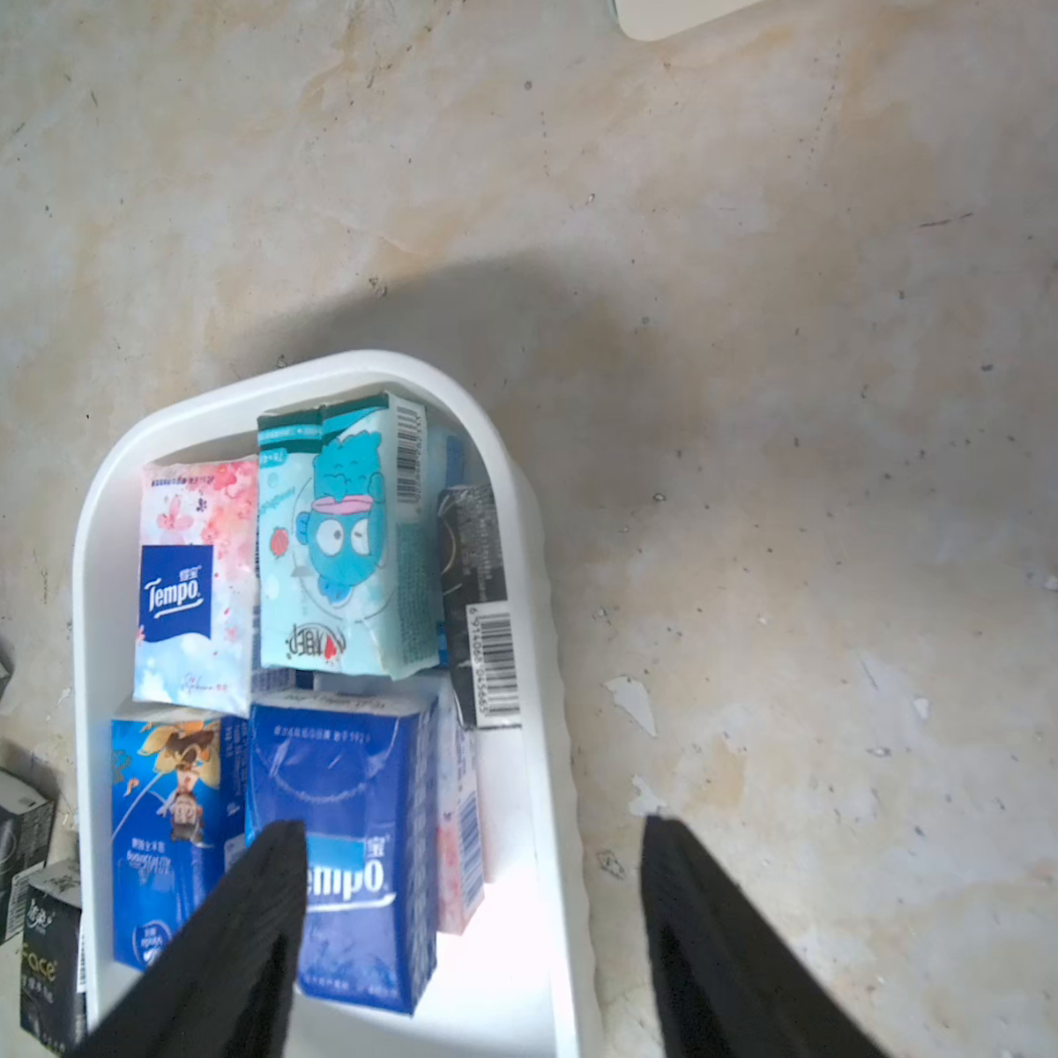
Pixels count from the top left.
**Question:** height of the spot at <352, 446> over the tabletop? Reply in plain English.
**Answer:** Its height is 6.5 centimeters.

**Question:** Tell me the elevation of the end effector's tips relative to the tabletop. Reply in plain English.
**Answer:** The drop is 11.3 centimeters.

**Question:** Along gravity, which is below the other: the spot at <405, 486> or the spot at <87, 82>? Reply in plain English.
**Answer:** The spot at <87, 82> is lower.

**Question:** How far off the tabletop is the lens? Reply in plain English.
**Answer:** The camera is at 20.4 centimeters.

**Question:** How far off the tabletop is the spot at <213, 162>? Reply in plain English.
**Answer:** It's 0.0 centimeters up.

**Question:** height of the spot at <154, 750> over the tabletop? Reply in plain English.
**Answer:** It's 6.5 centimeters up.

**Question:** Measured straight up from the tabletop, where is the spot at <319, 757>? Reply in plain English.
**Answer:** It's 6.5 centimeters up.

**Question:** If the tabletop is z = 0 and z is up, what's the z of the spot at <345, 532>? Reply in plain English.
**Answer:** It's 6.6 centimeters up.

